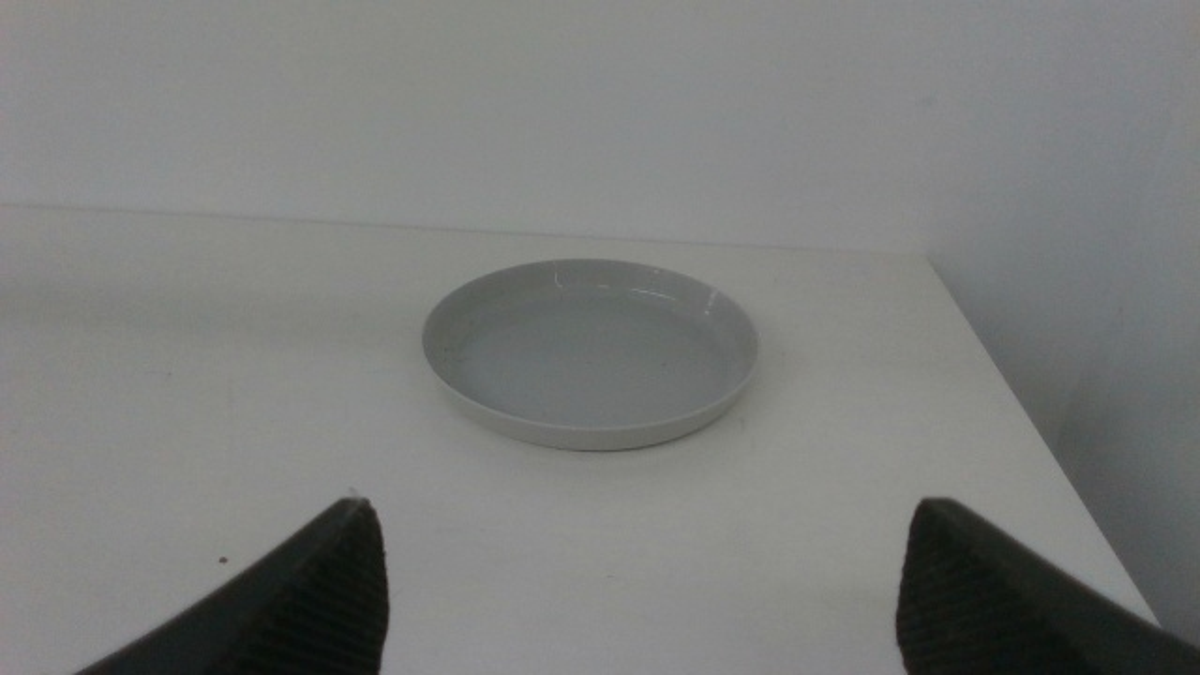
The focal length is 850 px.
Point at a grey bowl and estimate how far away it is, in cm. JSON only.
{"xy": [591, 351], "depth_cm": 47.9}
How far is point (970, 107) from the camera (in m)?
0.57
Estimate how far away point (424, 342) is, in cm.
44.9
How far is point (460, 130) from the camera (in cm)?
59.5
